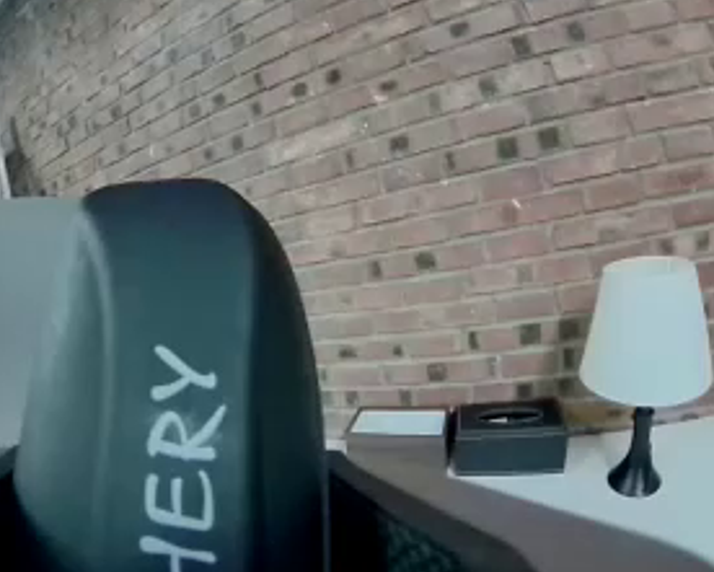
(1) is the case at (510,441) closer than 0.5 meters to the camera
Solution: No.
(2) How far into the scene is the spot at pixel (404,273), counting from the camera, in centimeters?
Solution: 87.8 centimeters.
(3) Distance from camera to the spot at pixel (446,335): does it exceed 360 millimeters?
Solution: Yes.
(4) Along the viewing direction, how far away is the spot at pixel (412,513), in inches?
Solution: 3.1 inches.
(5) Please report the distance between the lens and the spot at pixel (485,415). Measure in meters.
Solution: 0.834 meters.
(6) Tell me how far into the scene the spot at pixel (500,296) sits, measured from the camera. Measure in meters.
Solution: 0.847 meters.
